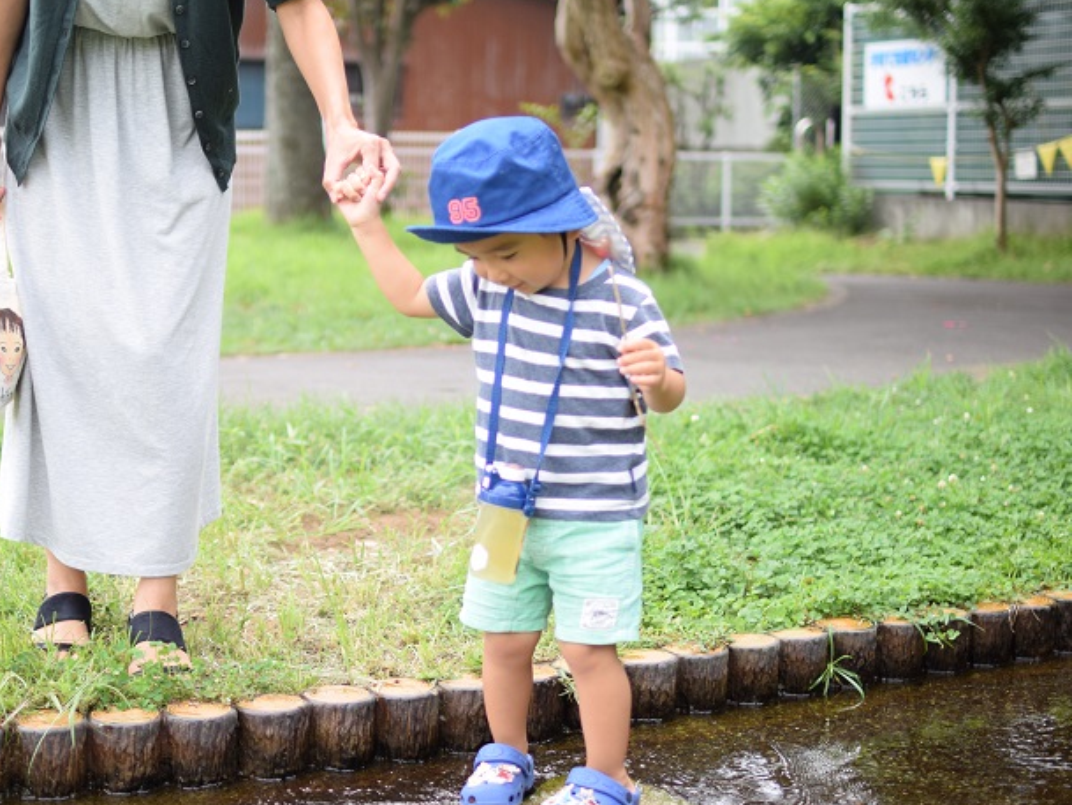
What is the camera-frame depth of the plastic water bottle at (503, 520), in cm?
275.2
